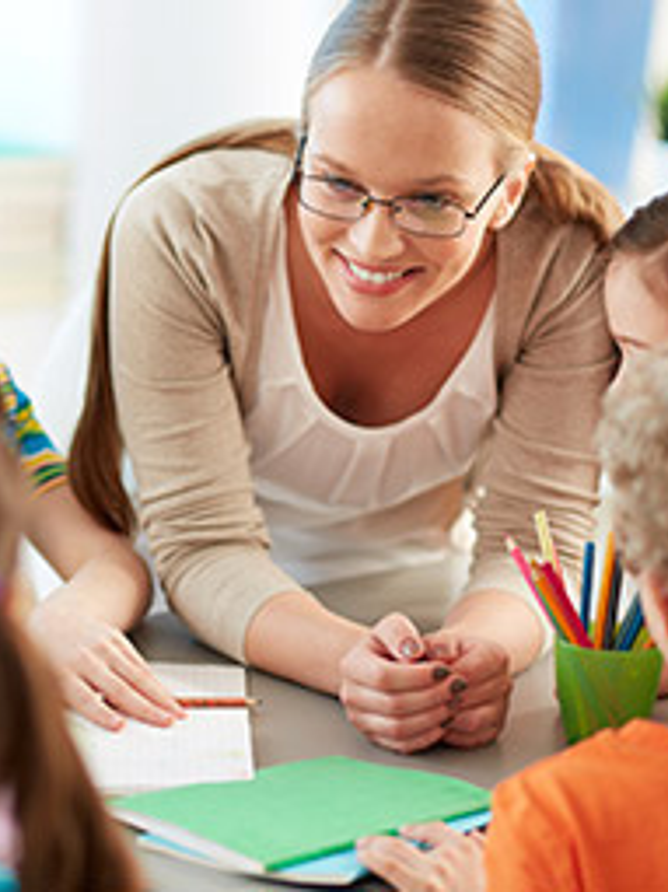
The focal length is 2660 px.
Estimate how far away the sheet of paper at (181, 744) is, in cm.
169.8
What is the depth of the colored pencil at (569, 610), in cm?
169.8
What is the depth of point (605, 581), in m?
1.698
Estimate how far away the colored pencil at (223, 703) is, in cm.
177.6
